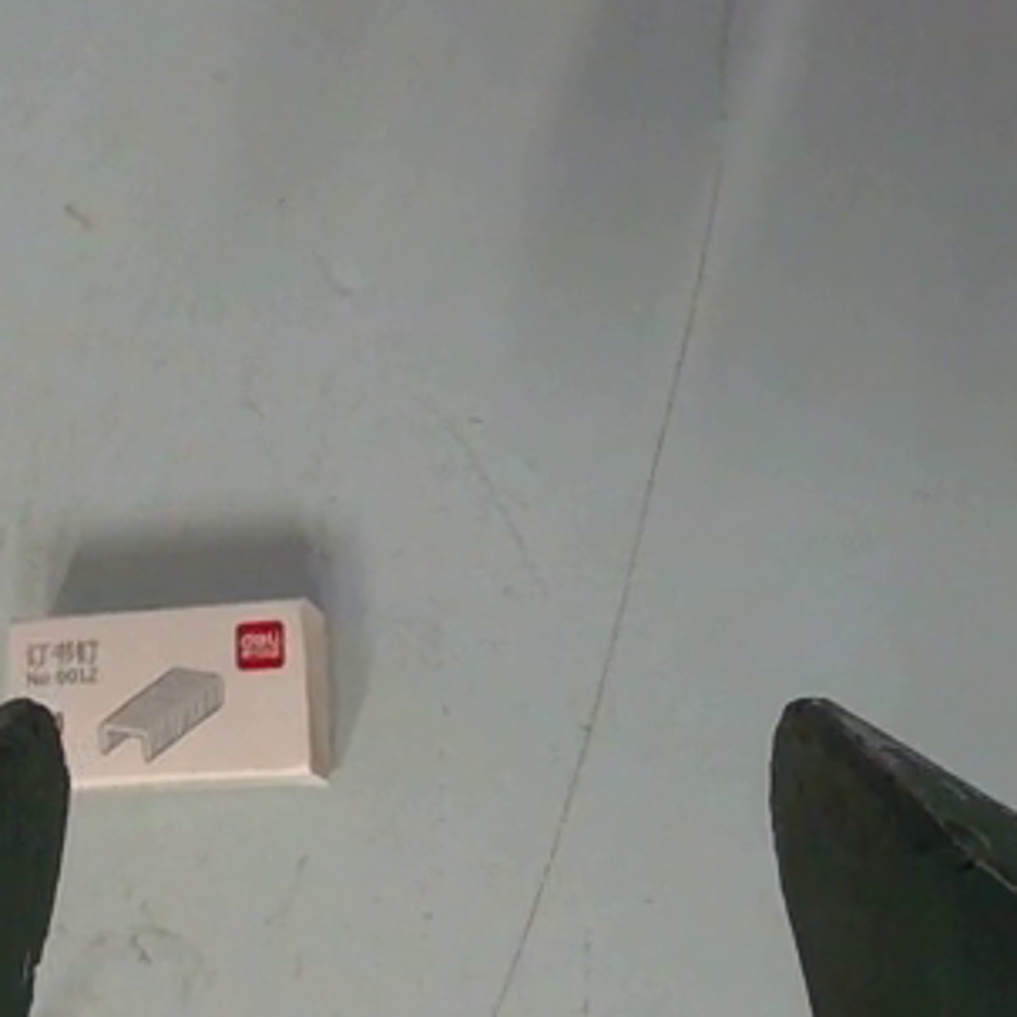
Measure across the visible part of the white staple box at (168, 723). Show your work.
Physical size ~ 2.9 cm
Opposite edges: (164, 613), (171, 784)
Size in the image = sqrt((171 - 164)**2 + (784 - 613)**2) = 171 px
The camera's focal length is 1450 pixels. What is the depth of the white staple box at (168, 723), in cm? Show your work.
Depth = focal length * physical size / size in the image = 1450 * 2.9 / 171 = 24.6 cm
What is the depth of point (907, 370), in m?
0.253
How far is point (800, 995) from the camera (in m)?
0.241
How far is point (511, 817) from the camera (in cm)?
25.3
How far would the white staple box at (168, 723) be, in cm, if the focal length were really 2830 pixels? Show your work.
Depth = focal length * physical size / size in the image = 2830 * 2.9 / 171 = 48.0 cm
